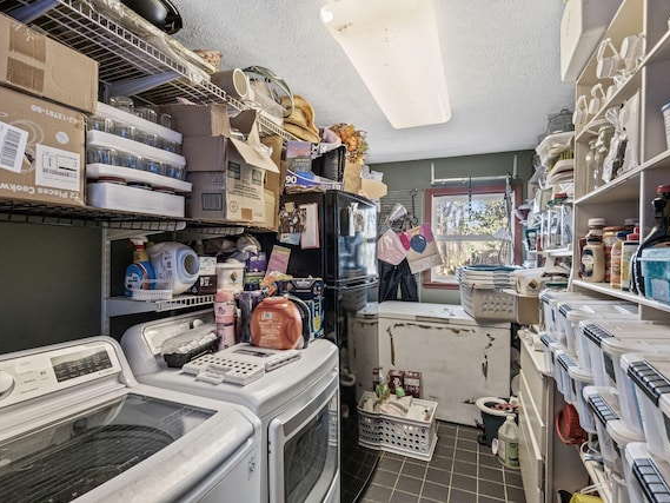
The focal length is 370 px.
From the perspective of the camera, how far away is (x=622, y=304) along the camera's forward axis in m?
1.19

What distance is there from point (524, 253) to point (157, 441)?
3410 mm

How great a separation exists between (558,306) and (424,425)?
1566mm

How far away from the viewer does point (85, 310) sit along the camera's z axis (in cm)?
145

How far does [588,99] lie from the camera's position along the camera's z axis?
5.06 ft

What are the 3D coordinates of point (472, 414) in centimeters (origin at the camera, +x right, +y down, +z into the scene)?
(109, 128, 288)

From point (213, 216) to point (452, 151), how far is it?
9.36ft

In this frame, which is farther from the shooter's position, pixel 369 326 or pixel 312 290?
pixel 369 326

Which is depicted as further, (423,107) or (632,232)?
(423,107)

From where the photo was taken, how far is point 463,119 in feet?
8.75

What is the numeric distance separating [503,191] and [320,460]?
3074mm

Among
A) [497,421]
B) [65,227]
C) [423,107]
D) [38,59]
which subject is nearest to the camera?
[38,59]

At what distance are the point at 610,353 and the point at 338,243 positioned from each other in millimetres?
1296

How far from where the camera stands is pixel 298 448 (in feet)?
4.20

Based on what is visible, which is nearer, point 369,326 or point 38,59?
point 38,59

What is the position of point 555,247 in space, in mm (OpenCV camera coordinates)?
(1196, -20, 1987)

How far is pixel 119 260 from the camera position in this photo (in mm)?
1586

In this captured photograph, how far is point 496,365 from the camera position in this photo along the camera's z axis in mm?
2819

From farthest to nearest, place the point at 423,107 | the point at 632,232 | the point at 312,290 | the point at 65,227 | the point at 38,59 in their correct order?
the point at 423,107
the point at 312,290
the point at 65,227
the point at 632,232
the point at 38,59

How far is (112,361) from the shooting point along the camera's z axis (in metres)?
1.18

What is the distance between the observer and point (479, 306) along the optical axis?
2.88 meters

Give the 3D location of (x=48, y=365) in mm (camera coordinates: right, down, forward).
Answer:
(-813, 324, 1037)

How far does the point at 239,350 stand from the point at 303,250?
664 mm
